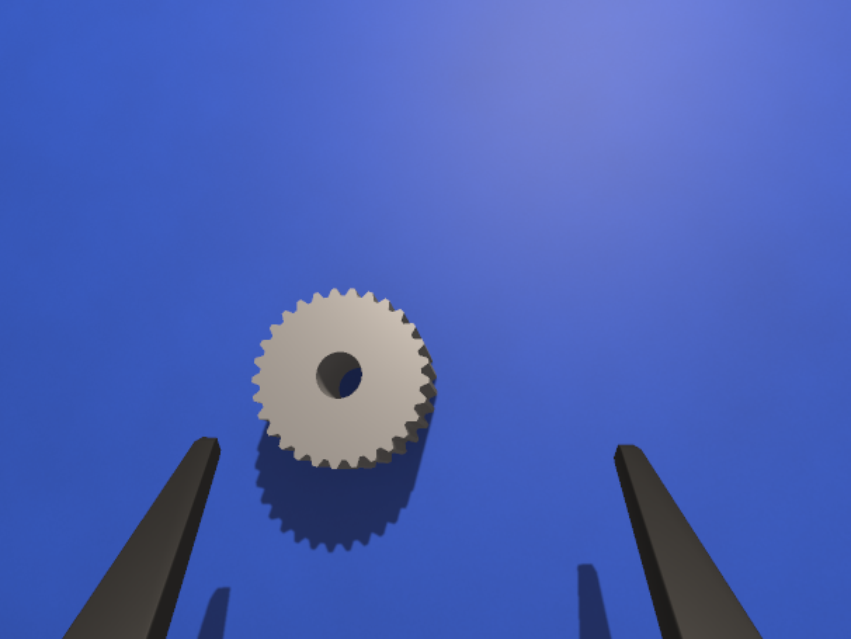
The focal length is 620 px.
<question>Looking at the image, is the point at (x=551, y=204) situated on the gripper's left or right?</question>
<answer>right</answer>
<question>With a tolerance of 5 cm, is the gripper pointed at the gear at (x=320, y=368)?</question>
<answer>Yes</answer>
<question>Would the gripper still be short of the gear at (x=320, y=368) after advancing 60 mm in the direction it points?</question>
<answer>No</answer>
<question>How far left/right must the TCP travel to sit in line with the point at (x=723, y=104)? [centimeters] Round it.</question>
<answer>right 9</answer>
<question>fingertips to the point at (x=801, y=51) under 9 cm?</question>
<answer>No</answer>
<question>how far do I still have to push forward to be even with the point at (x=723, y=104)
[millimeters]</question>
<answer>94</answer>
